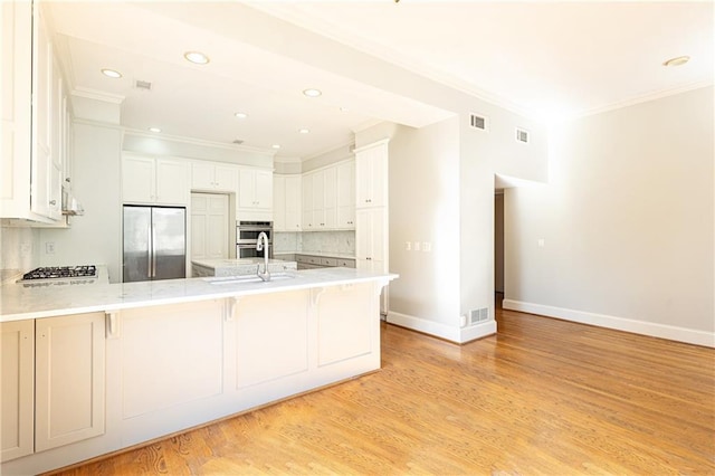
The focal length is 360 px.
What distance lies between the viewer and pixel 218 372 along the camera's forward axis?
243cm

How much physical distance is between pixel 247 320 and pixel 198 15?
6.57 feet

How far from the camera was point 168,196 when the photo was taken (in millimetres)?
5461

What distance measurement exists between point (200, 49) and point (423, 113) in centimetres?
230

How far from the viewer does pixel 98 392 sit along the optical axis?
1997mm

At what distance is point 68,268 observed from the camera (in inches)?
136

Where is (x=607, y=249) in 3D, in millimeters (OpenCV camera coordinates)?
(3231, 152, 4660)

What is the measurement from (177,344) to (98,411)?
19.6 inches

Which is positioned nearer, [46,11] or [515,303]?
[46,11]

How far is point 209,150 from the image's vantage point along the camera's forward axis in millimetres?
5953

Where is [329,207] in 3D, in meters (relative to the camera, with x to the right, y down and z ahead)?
(-0.51, -0.55, 6.42)

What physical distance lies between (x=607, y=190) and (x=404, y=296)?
2.94 m

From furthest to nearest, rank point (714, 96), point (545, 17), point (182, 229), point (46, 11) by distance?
point (182, 229) > point (714, 96) > point (545, 17) > point (46, 11)

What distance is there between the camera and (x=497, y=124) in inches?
175

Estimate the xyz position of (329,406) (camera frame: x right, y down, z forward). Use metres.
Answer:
(-0.21, 1.23, 2.64)

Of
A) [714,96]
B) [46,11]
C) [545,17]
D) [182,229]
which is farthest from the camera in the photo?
[182,229]

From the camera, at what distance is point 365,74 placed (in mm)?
3078

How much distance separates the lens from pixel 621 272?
4547 mm

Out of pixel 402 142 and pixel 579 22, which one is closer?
pixel 579 22

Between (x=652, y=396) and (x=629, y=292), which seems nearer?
(x=652, y=396)

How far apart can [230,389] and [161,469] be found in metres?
0.62

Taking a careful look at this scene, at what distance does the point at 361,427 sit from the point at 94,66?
150 inches

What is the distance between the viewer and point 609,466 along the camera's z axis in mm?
1945
